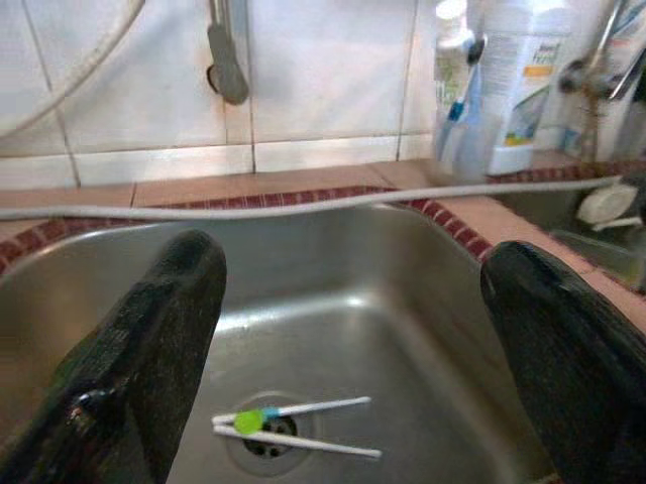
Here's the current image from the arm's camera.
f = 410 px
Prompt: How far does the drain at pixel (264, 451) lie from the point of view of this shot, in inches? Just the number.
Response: 14.5

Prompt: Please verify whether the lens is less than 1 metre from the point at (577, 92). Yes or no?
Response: yes

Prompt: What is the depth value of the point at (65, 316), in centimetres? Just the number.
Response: 37.6

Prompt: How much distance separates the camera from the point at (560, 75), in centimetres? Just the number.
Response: 56.4

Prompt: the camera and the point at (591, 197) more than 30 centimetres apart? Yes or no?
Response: yes

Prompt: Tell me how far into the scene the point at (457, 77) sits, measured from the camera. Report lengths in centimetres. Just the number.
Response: 40.5

